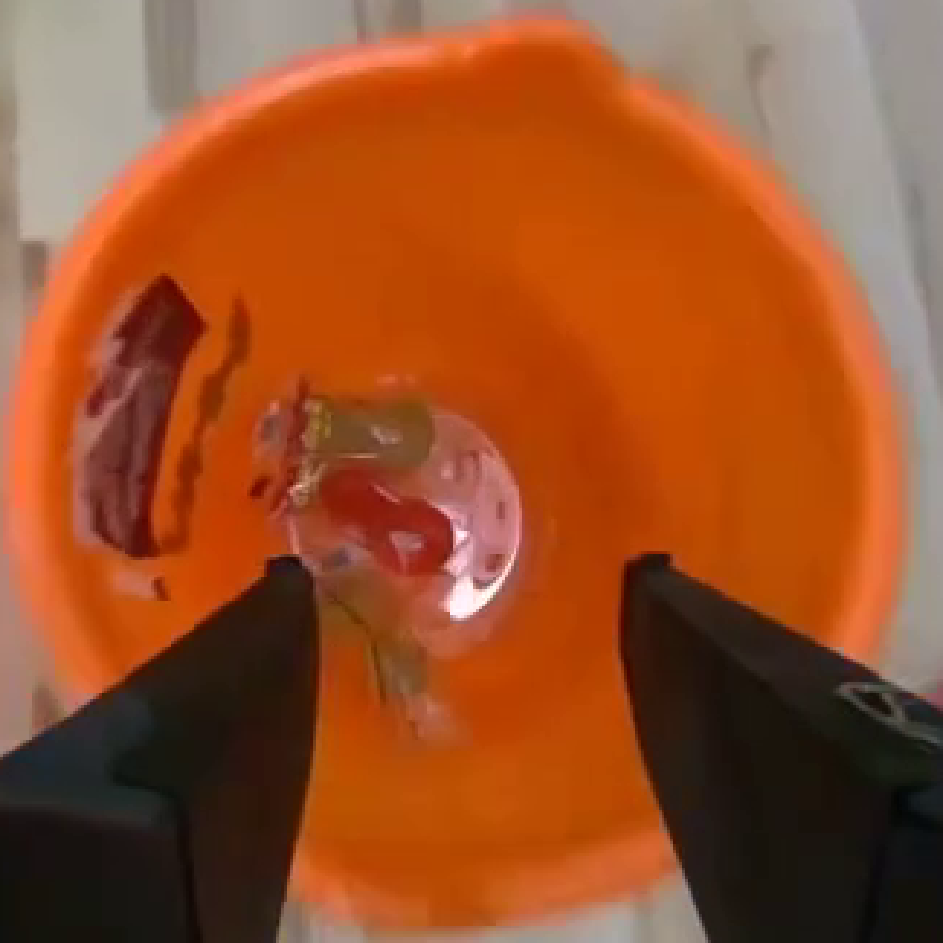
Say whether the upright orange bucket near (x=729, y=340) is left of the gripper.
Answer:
no
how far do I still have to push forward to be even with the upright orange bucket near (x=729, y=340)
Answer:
109 mm
